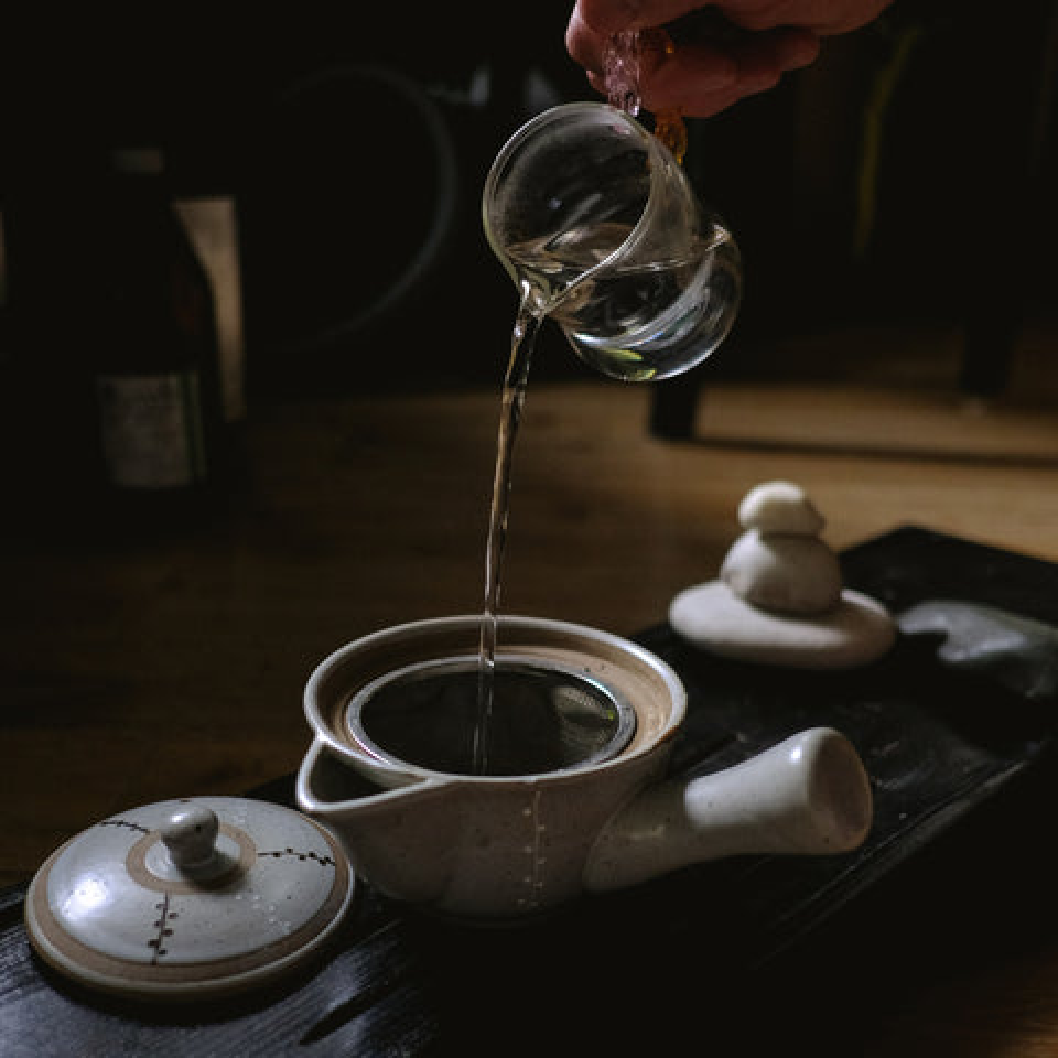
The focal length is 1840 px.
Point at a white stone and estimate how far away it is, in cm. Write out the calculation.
Pixel: (783, 631)
Endpoints: (668, 618), (893, 640)
Span in pixels = sqrt((893 - 668)^2 + (640 - 618)^2) = 226 px
Real span: about 7.7 cm
Distance = focal length * real span / span in pixels = 1840 * 7.7 / 226 = 62.7 cm
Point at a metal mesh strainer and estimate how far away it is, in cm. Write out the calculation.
Pixel: (514, 728)
Endpoints: (347, 713), (633, 721)
Span in pixels = sqrt((633 - 347)^2 + (721 - 713)^2) = 286 px
Real span: about 7.8 cm
Distance = focal length * real span / span in pixels = 1840 * 7.8 / 286 = 50.2 cm
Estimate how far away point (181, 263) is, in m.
0.848
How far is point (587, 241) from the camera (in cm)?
57.6
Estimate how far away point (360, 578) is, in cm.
79.8
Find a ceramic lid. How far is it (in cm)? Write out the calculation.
Pixel: (188, 898)
Endpoints: (27, 920), (351, 876)
Span in pixels = sqrt((351 - 27)^2 + (920 - 876)^2) = 327 px
Real span: about 8.3 cm
Distance = focal length * real span / span in pixels = 1840 * 8.3 / 327 = 46.7 cm
